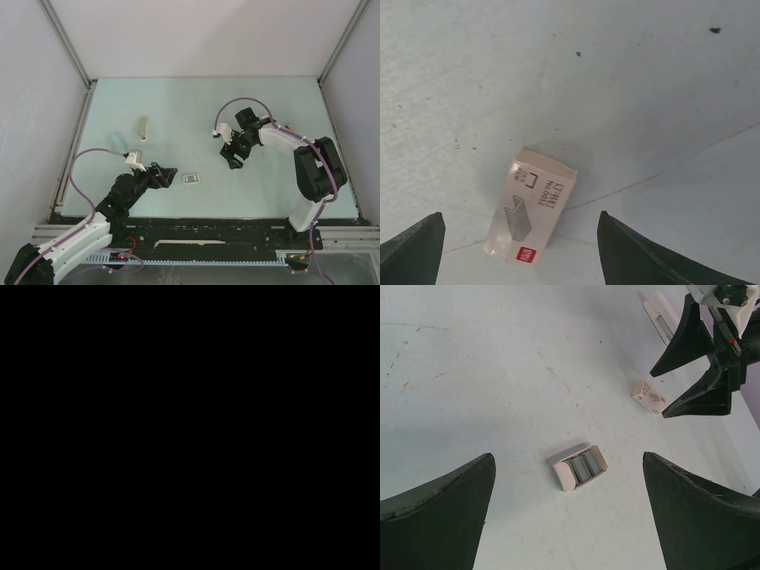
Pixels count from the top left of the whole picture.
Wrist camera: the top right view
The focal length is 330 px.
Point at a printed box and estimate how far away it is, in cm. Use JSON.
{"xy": [533, 206], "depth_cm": 15.3}
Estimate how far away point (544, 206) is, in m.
0.153
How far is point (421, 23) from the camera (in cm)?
14.5
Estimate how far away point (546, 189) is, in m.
0.149
